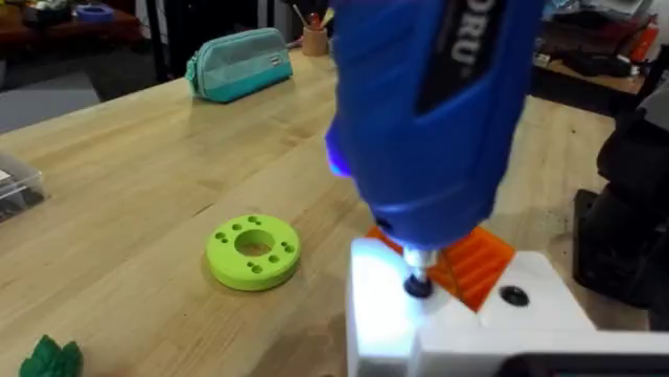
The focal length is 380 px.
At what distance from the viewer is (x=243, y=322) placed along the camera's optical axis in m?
0.315

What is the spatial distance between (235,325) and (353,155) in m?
0.264

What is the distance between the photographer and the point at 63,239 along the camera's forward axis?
36.3cm

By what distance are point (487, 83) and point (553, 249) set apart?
0.427 m

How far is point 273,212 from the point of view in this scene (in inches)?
16.79

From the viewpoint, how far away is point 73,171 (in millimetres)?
446

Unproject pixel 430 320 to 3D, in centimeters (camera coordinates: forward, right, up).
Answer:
(8.8, 2.3, -3.0)

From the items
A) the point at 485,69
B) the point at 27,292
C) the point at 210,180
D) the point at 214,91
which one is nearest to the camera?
the point at 485,69

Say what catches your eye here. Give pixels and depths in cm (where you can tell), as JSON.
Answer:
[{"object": "lime-green ring", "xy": [253, 249]}, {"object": "teal pouch", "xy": [240, 63], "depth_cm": 63.9}, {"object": "dark green vegetable", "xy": [47, 359], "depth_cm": 25.5}, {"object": "white holder", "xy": [549, 308], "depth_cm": 8.6}, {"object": "screw", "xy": [419, 285], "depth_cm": 9.6}]

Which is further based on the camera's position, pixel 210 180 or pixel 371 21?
pixel 210 180

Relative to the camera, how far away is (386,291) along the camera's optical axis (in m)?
0.097

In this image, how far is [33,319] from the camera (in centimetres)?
29.6

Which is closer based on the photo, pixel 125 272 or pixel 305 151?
pixel 125 272

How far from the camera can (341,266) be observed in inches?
14.71

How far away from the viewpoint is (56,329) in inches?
11.51

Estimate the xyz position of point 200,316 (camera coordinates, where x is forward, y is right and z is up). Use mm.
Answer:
(314, -108, -102)

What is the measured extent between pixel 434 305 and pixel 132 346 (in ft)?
0.913

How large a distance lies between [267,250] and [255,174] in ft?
0.440
